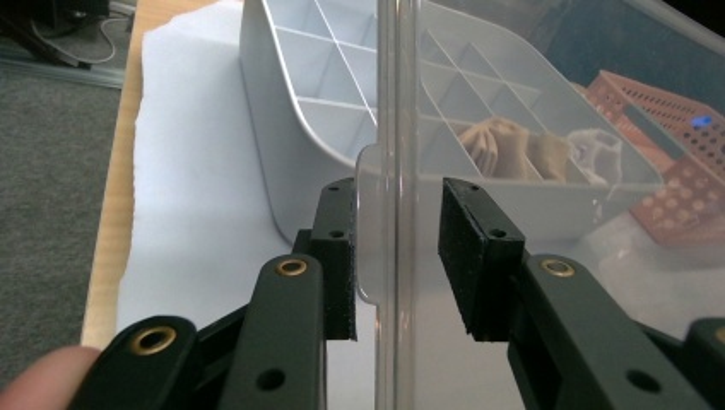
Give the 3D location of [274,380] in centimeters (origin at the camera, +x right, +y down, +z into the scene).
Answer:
(-1.2, 2.4, 5.1)

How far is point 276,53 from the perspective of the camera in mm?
195

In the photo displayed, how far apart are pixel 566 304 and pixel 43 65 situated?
4.905 ft

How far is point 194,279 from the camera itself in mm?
180

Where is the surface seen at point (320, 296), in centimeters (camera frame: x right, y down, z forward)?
(-0.7, 1.6, 6.5)

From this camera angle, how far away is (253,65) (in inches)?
9.96

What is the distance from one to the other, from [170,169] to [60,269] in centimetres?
78.4

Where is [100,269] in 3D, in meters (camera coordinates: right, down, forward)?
(-0.133, 0.032, 0.186)

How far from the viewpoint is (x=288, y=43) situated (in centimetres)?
26.6

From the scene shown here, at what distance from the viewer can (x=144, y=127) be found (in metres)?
0.230

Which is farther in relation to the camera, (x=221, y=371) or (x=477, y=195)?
(x=477, y=195)

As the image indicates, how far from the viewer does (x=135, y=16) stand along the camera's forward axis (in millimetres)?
334

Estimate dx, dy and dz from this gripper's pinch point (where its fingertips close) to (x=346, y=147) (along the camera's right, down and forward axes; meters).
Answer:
(-0.020, -0.045, 0.133)

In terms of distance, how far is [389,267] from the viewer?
0.325 feet

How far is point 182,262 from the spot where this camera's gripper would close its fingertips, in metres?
0.123

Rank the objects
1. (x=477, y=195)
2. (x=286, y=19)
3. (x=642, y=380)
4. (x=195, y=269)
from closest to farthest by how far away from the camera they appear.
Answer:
(x=642, y=380) < (x=477, y=195) < (x=195, y=269) < (x=286, y=19)

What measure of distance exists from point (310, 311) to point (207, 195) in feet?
0.578

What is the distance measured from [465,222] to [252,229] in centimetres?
15.1

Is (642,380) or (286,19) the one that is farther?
(286,19)

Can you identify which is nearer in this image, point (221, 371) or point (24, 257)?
point (221, 371)

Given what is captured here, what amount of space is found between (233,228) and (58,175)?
980 millimetres

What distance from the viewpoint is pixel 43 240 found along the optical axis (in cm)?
80.0

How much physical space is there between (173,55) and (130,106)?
0.183ft

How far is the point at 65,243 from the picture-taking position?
81.4 cm

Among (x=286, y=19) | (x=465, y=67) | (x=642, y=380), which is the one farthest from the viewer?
(x=286, y=19)

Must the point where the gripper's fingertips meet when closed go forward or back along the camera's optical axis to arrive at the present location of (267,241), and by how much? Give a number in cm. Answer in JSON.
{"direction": "forward", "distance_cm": 9.6}

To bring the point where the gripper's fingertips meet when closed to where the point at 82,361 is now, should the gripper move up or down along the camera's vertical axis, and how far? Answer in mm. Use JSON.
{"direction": "down", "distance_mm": 16}
